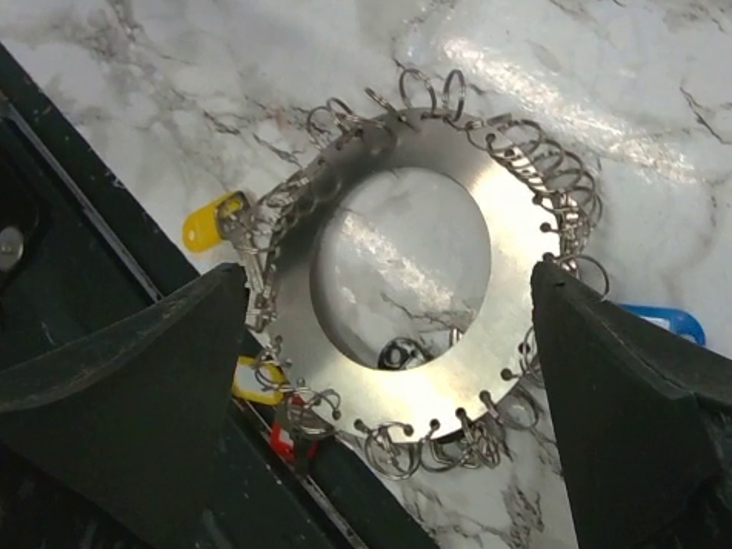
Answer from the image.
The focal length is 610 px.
Scanning this image left to right, as in English, would you reach the yellow tag at x=246, y=386 before or after the centre?
=> before
Which edge of the yellow tag at x=246, y=386, right or left as the camera sees it, should a person grab to hold it at the end nearest the gripper?
=> right
